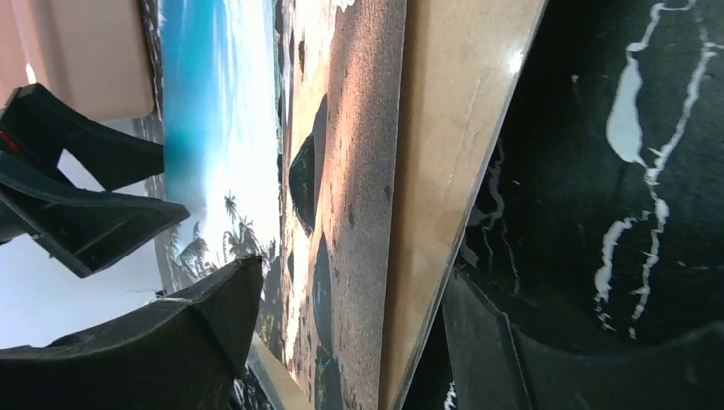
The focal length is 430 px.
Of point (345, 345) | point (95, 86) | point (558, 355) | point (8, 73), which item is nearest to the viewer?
point (558, 355)

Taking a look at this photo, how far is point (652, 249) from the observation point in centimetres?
11.4

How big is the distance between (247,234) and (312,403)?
0.12m

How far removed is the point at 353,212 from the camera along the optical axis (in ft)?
0.57

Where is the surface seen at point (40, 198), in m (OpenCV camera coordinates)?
(-0.207, -0.004, 0.277)

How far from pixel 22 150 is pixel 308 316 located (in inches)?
9.37

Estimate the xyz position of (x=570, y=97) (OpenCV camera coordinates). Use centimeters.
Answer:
(6.2, -3.2, 12.5)

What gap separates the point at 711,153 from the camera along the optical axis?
10.0 centimetres

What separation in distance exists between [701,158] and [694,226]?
0.67 inches

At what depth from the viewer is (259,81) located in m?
0.23

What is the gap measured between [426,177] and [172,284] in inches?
26.28

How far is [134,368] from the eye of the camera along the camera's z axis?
68 mm

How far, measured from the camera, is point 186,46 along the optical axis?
0.31 meters

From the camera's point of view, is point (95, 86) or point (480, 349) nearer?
point (480, 349)

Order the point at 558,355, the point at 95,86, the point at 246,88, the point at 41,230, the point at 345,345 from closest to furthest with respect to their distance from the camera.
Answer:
1. the point at 558,355
2. the point at 345,345
3. the point at 246,88
4. the point at 41,230
5. the point at 95,86

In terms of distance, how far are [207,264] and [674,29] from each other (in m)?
0.35

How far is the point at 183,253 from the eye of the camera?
1.302 feet

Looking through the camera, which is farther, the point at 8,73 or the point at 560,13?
the point at 8,73

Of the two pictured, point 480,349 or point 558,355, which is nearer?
point 558,355

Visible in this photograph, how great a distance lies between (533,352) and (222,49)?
0.26 meters

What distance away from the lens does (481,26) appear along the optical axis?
0.12 meters

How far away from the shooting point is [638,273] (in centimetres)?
11.8

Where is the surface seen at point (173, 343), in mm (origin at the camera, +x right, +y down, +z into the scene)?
(-36, 26, 81)
